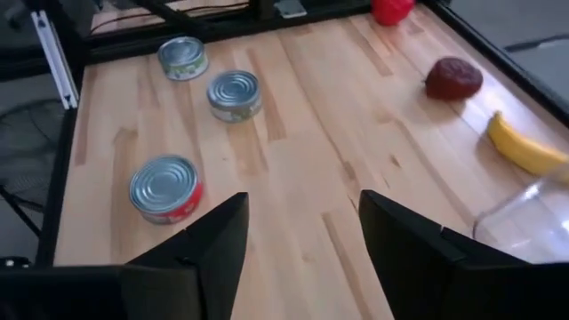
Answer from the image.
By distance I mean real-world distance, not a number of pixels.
**Can you estimate how far the point at <393, 23> is from the point at <565, 198>? Reply in plain English.**
About 0.418 m apart.

**distance camera the point at <213, 188>
Reply in plain English.**
The point at <213, 188> sits about 0.387 m away.

**Looking at this photo, is the point at <393, 23> or the point at <283, 116> farther from where the picture was taken? Reply in plain English.**
The point at <393, 23> is farther.

**Work out whether the point at <248, 156> or the point at <305, 286> is the more distant one. Reply in plain English.**
The more distant is the point at <248, 156>.

**Distance of the point at <535, 95> from the lens? Reply in plain English.**
I'd estimate 0.466 m.

**Depth estimate for the point at <565, 198>, please. Reply in plain English.**
About 0.367 m.

**How far is the point at <305, 286> from the point at <213, 188>? Reply in plain English.**
My estimate is 0.170 m.

